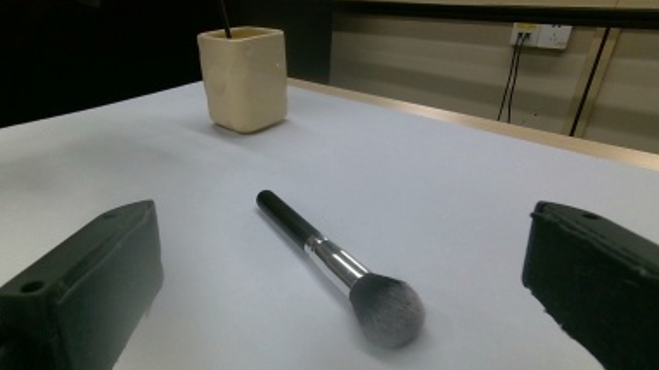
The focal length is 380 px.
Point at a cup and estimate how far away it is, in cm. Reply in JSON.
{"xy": [243, 59], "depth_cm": 40.2}
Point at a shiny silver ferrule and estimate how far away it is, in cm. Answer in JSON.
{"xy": [341, 268], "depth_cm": 22.1}
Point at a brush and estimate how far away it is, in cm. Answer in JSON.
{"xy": [384, 301], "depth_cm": 18.6}
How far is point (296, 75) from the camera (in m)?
1.422
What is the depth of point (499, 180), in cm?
33.4
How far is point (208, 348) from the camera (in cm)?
19.5
